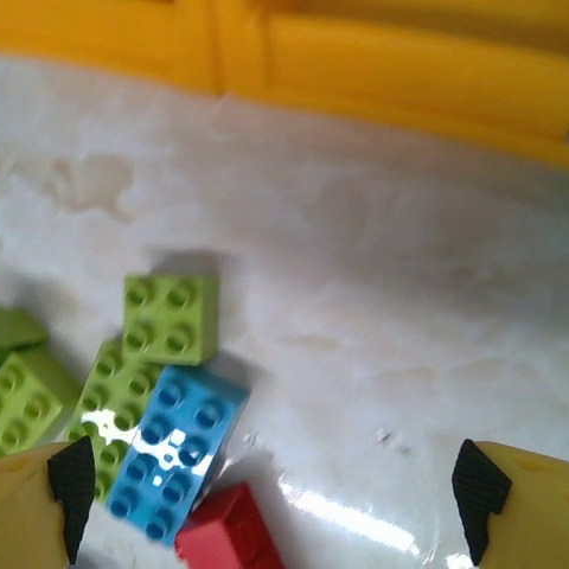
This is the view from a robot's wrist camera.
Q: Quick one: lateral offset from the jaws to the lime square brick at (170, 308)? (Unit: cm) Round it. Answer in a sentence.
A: Measured sideways from the fingers, the position of the lime square brick at (170, 308) is 4 cm to the left.
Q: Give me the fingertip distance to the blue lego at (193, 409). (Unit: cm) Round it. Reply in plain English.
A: Distance from the fingertips to the blue lego at (193, 409): 8 cm.
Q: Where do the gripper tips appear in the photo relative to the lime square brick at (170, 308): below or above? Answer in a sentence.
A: In the photo, the gripper tips are below the lime square brick at (170, 308).
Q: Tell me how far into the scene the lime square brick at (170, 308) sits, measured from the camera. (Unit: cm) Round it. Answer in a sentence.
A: The range from the camera to the lime square brick at (170, 308) is 17 cm.
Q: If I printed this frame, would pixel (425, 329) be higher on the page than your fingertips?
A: Yes.
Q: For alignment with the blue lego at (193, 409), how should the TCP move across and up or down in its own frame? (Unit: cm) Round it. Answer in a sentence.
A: To line the gripper up with the blue lego at (193, 409) in its own frame, it should move 3 cm to the left and 4 cm down.
